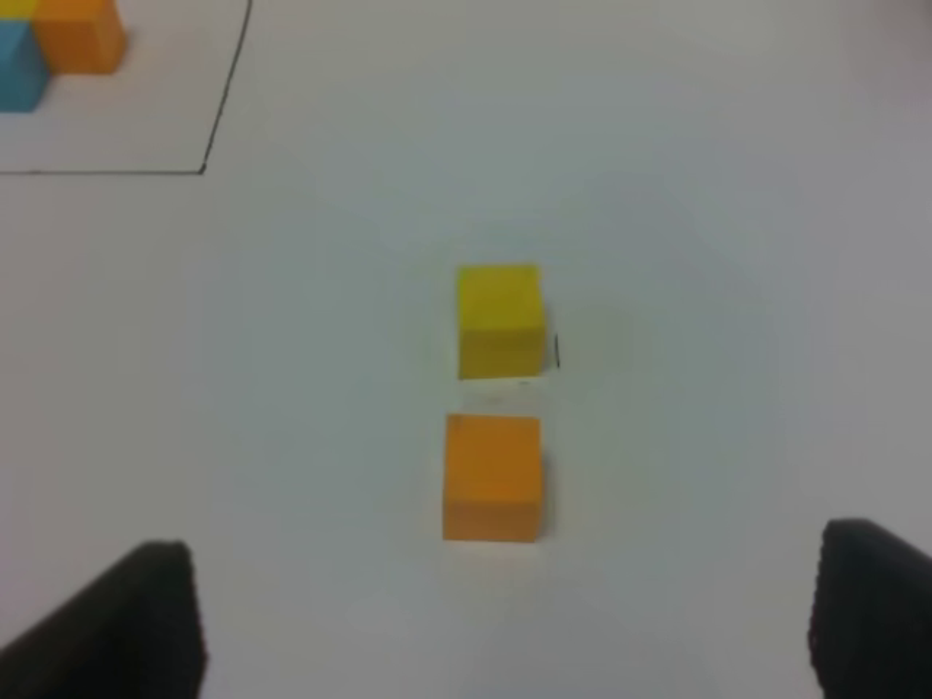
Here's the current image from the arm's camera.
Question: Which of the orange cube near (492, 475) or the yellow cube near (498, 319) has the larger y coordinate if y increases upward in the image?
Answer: The yellow cube

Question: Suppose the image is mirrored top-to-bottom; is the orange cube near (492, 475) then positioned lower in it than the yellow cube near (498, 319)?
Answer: No

